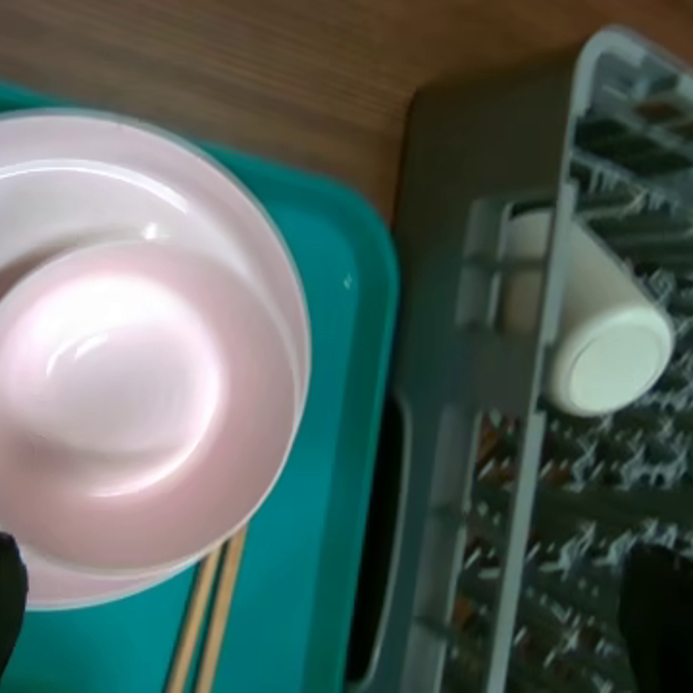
The lateral correction needed for the pink bowl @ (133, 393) is to the left.
I need to move sideways to line up with the white cup, and the move is one hundred twenty millimetres to the right.
